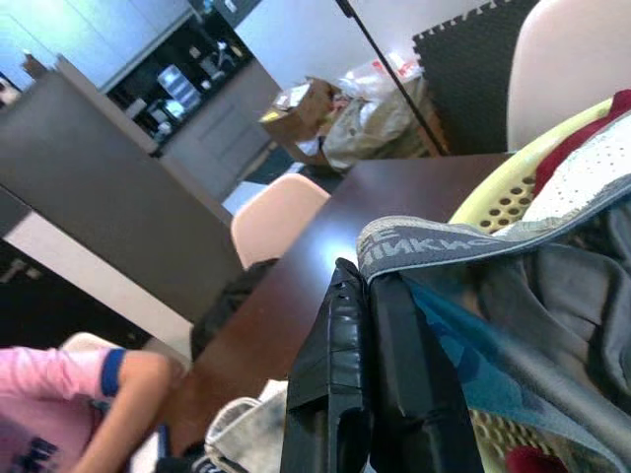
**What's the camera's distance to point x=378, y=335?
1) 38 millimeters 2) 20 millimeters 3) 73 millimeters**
3

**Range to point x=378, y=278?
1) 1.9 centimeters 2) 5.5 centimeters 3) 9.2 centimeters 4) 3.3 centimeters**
3

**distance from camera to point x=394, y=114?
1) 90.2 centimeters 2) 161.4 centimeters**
2

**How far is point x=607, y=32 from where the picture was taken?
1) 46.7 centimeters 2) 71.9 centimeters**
1

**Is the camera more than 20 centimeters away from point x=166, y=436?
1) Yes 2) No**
1

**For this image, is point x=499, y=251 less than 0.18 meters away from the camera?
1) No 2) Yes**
2

